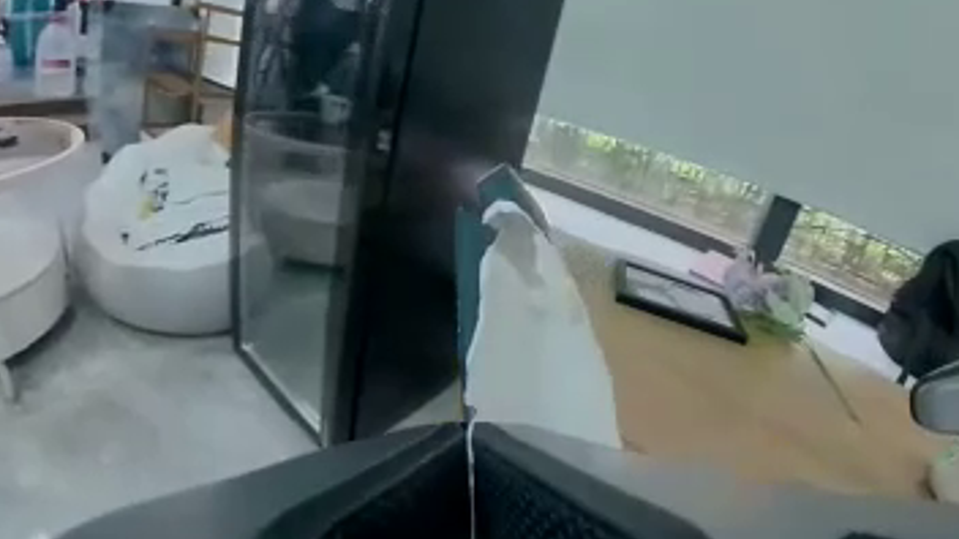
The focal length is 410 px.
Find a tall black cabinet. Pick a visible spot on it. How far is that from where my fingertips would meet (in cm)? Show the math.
Where the fingertips would meet: at (492, 414), depth ≈ 11.0 cm
Tall black cabinet: at (390, 96), depth ≈ 45.0 cm
Forward = object depth − fingertip depth = 45.0 − 11.0 = 34.0 cm
Right of the fingertips ≈ -9.1 cm
Down from the fingertips ≈ -20.0 cm
Total distance = √(forward² + right² + down²) = √(34.0² + (-9.1)² + (-20.0)²) = 40.5 cm
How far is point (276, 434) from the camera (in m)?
0.684
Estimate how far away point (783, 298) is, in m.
0.547
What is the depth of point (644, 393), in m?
0.366
